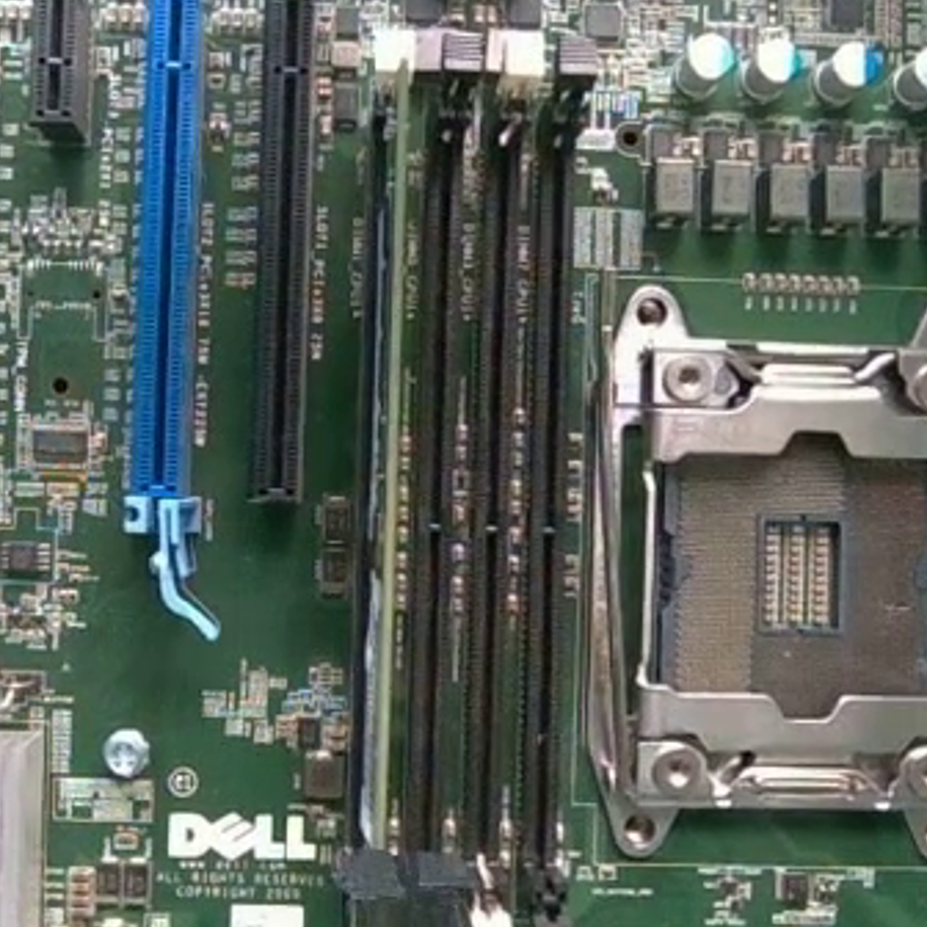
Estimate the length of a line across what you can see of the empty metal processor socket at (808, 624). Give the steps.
Real size: about 8.4 cm
Edges: (807, 808), (811, 345)
Apparent size = sqrt((811 - 807)^2 + (808 - 345)^2) = 463 px
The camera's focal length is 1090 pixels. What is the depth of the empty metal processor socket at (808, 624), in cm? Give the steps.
Distance from the camera = focal length * real size / apparent size = 1090 * 8.4 / 463 = 19.8 cm
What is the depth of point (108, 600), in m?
0.197
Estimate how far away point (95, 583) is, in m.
0.197
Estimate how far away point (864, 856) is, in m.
0.200
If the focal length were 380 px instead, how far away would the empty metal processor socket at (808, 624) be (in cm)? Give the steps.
Distance from the camera = focal length * real size / apparent size = 380 * 8.4 / 463 = 6.9 cm
